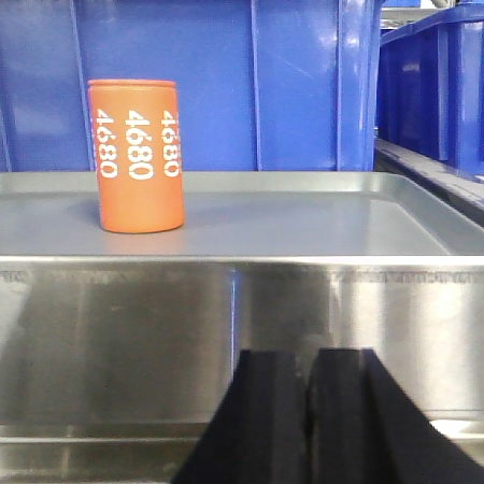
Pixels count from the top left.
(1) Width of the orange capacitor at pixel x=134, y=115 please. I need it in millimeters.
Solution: About 44 millimeters, judging by the image.
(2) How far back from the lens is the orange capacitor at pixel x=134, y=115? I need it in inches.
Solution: Roughly 10.9 inches from the viewpoint.
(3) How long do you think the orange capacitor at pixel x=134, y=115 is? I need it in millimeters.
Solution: 80 millimeters or so.
